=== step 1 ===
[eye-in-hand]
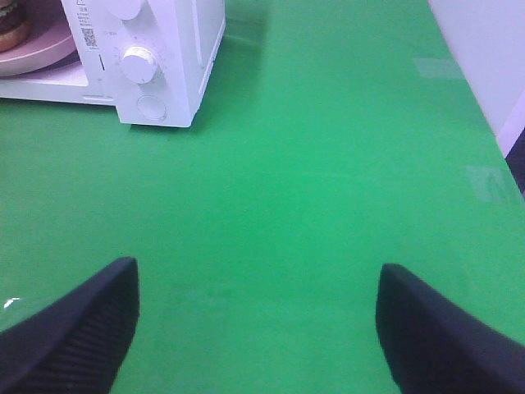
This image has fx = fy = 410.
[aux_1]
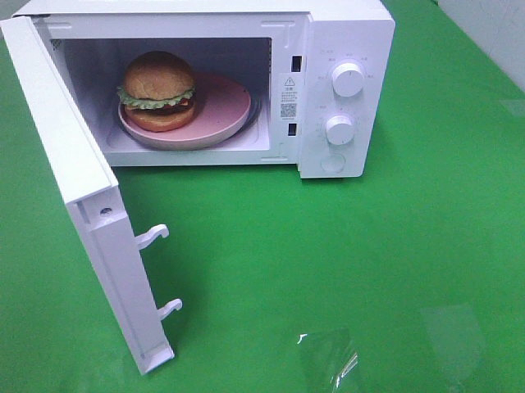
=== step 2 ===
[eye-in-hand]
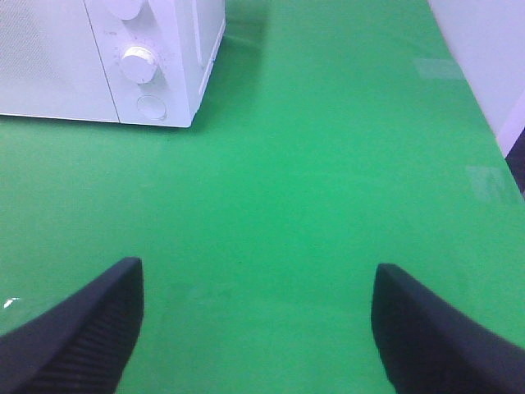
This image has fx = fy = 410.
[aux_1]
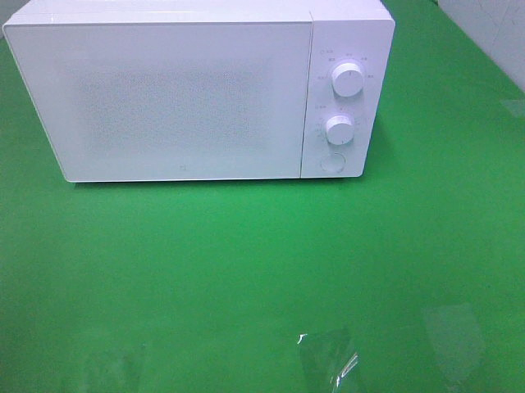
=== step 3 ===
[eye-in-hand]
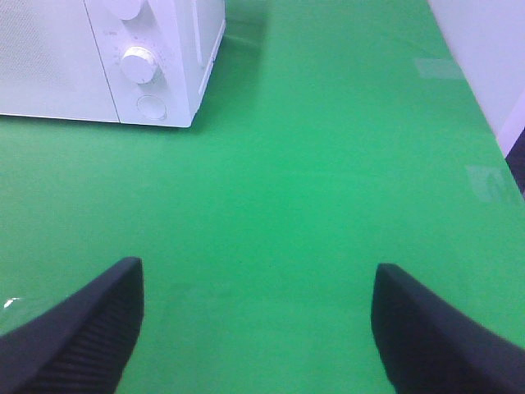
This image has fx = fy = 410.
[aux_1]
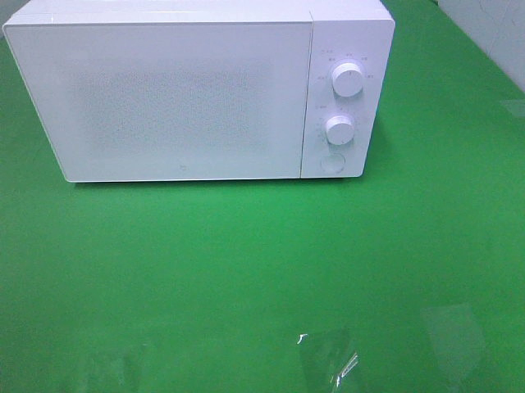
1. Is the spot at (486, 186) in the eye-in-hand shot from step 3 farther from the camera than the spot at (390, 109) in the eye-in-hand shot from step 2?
no
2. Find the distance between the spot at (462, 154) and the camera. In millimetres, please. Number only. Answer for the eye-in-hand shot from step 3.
529
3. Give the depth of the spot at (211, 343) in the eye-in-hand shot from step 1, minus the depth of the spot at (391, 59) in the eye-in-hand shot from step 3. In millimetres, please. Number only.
-313
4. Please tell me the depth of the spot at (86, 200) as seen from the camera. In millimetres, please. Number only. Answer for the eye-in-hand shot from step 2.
462
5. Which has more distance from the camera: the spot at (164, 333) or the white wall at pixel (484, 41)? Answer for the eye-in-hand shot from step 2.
white wall at pixel (484, 41)
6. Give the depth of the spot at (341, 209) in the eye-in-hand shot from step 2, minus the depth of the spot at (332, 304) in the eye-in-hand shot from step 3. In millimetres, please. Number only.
77
